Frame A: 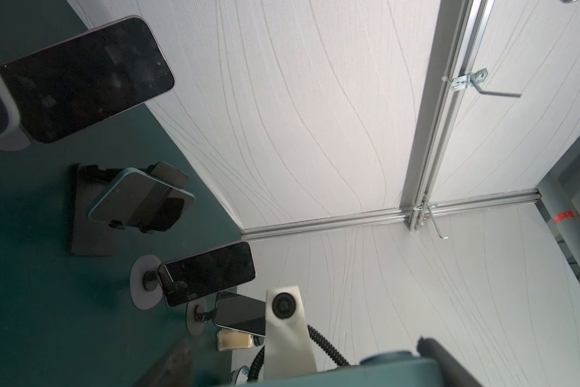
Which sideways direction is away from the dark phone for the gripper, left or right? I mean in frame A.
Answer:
Right.
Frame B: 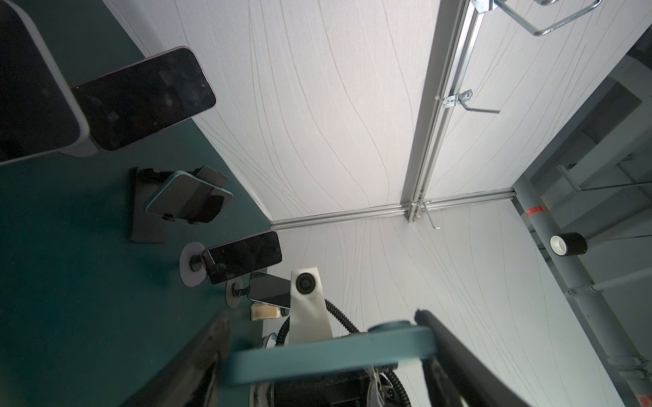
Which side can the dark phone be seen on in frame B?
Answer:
Left.
